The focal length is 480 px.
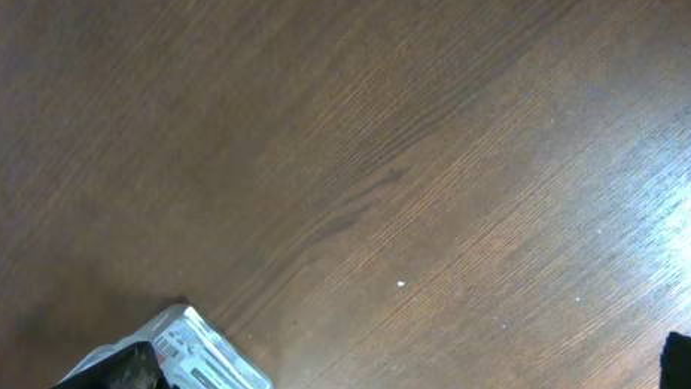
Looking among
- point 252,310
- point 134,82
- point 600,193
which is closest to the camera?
point 600,193

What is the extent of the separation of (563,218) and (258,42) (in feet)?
0.825

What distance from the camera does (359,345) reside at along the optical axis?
1.266 feet

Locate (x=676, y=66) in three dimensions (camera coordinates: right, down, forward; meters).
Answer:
(0.222, -0.086, 0.301)

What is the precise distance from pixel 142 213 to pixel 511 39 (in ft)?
0.995

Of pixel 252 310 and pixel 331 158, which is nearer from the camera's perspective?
pixel 331 158

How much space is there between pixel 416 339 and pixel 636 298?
0.169 metres

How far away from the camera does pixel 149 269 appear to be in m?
0.400

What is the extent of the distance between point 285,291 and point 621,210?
0.850ft

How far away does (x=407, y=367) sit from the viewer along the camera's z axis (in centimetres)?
38.4

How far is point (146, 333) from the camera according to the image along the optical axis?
36.7 cm

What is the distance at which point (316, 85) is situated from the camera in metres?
0.345

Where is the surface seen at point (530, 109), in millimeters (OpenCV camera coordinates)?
(129, -59, 324)

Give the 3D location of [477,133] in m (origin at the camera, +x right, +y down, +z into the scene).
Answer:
(0.093, -0.043, 0.333)

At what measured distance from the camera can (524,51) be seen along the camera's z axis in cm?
31.6

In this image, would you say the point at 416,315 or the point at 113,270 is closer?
the point at 416,315

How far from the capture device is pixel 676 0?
0.961 ft

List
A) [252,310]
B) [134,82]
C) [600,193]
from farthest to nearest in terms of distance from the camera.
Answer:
[252,310] → [134,82] → [600,193]

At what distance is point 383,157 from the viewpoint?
348mm

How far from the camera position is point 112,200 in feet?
1.286

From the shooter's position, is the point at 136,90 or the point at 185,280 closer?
the point at 136,90

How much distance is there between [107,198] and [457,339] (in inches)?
11.54

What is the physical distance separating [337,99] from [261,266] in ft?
0.466
